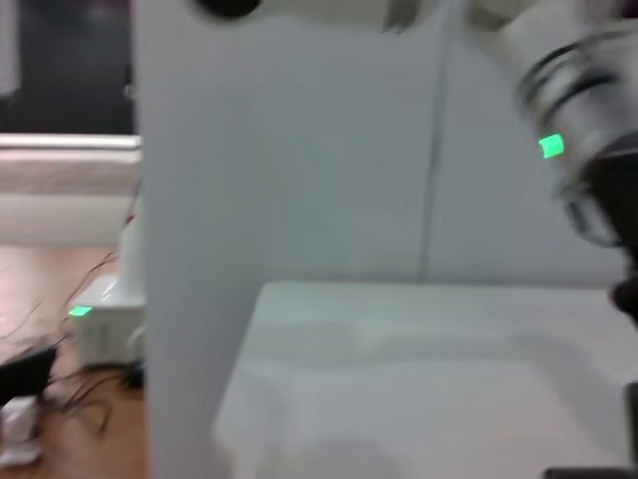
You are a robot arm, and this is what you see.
Do you see a white panel anywhere? Return a boolean.
True
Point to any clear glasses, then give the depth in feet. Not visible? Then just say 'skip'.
skip
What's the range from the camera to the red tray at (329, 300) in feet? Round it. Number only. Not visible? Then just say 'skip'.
skip
